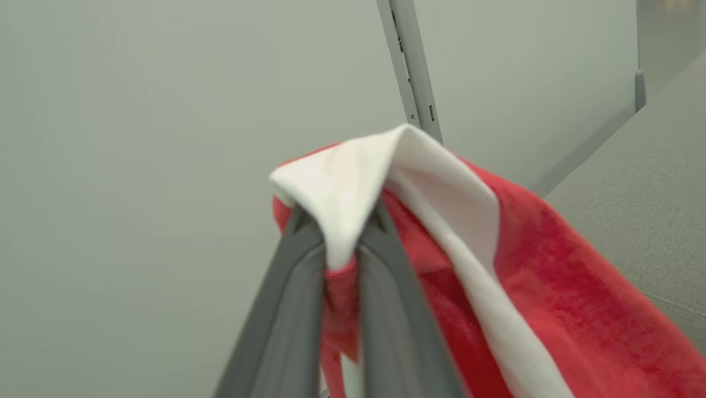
farther target (point (207, 91), point (552, 104))	Point (552, 104).
point (104, 85) depth	18.3 in.
camera-to-point (620, 189) distance	26.0 in.
depth to point (362, 70)	27.7 in.
depth to point (607, 110)	50.8 in.
point (207, 91) distance from point (620, 189)	26.0 in.
